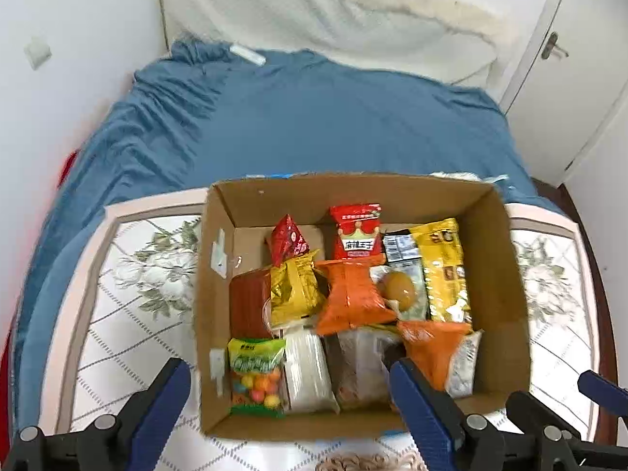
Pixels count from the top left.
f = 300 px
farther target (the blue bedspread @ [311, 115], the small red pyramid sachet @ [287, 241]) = blue bedspread
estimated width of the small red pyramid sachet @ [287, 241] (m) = 0.04
